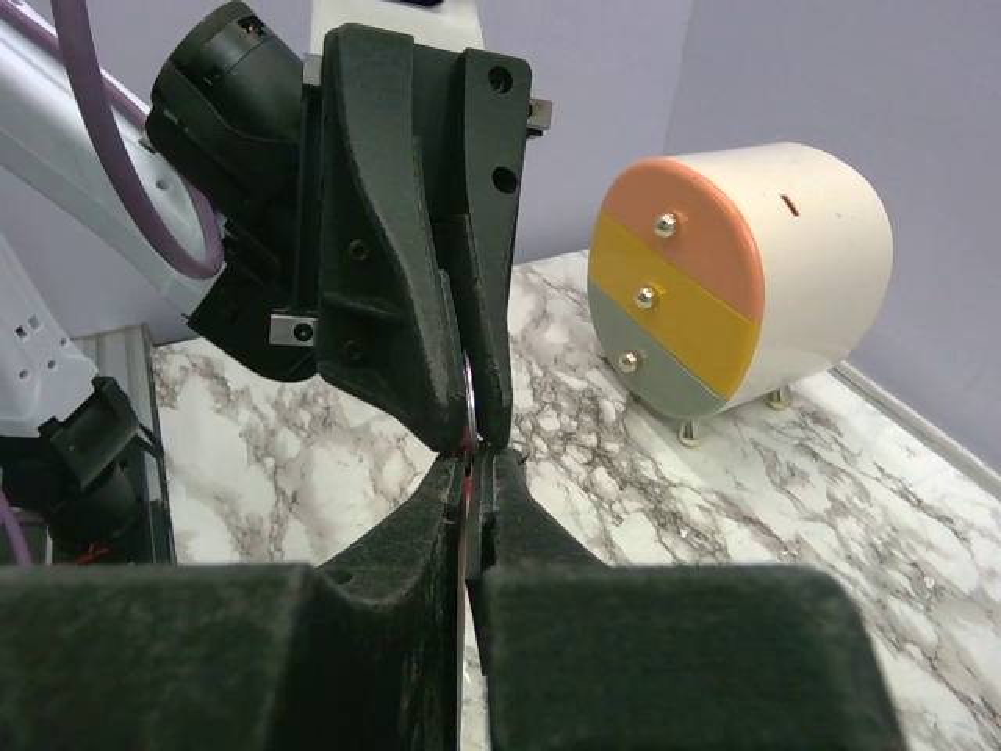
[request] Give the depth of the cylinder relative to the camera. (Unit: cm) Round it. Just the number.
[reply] 48
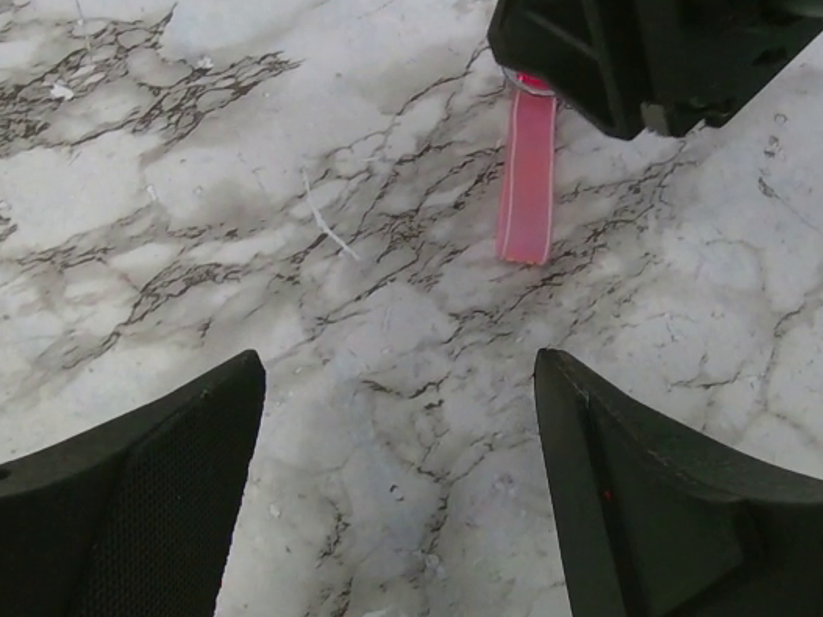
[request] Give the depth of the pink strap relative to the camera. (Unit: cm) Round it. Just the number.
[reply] 23
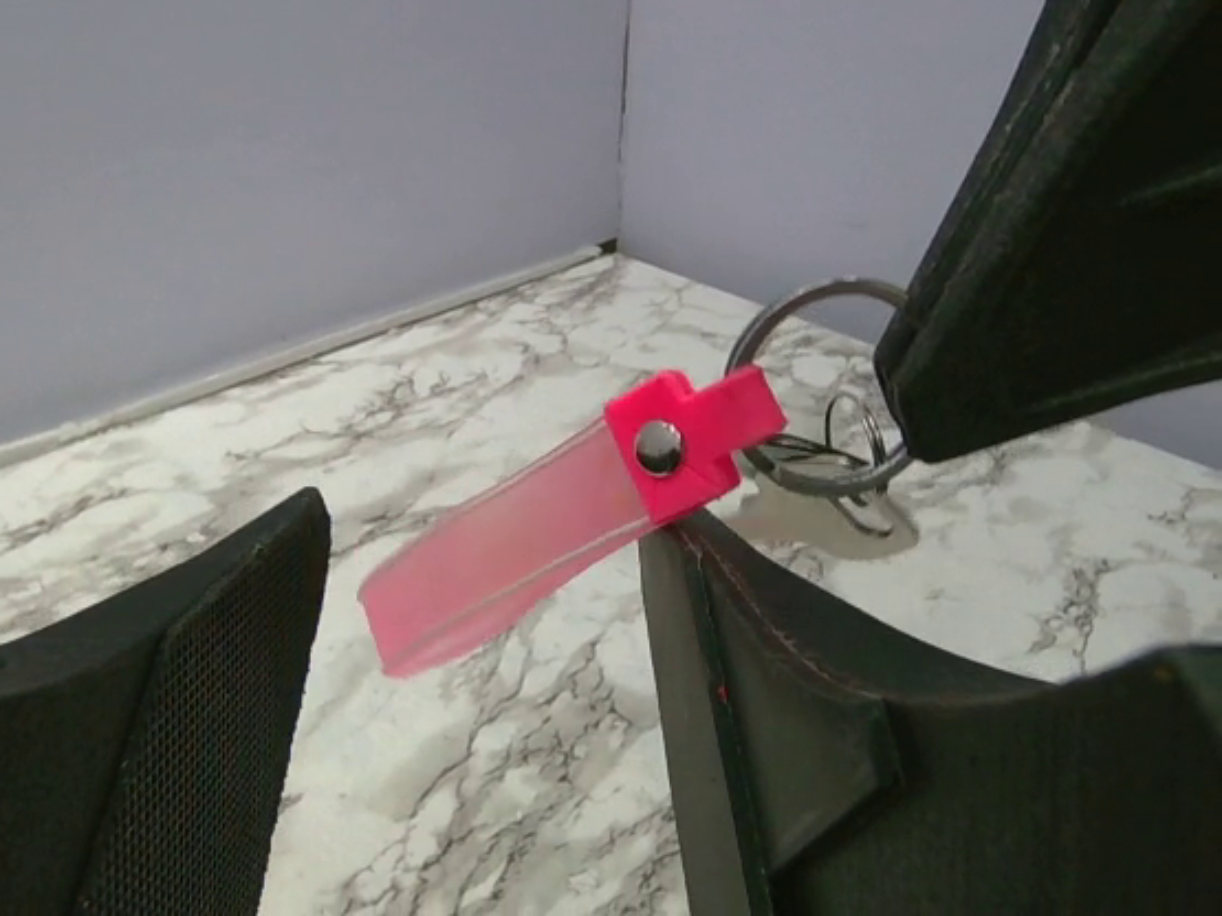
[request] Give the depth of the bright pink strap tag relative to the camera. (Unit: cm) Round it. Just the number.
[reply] 14
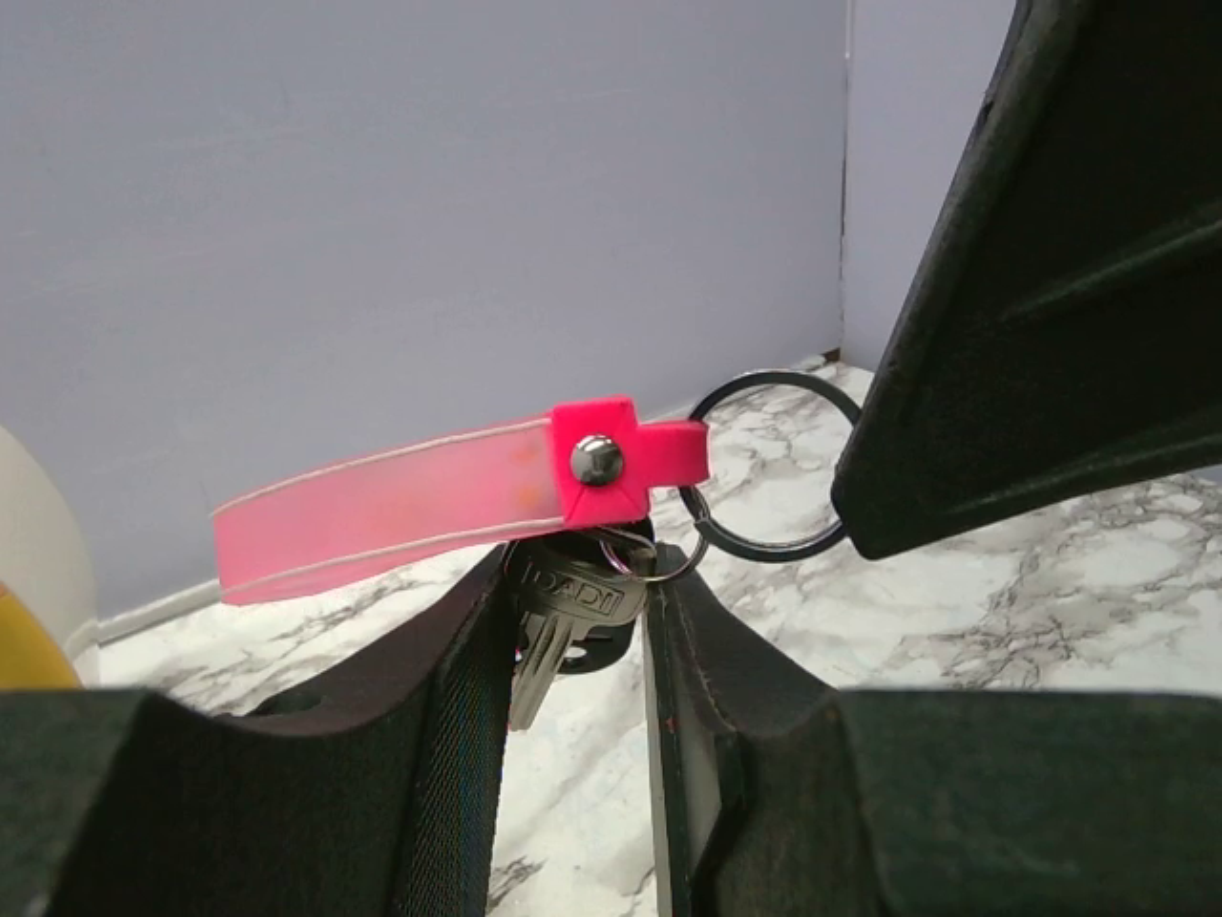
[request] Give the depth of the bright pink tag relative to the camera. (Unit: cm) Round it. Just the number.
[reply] 12
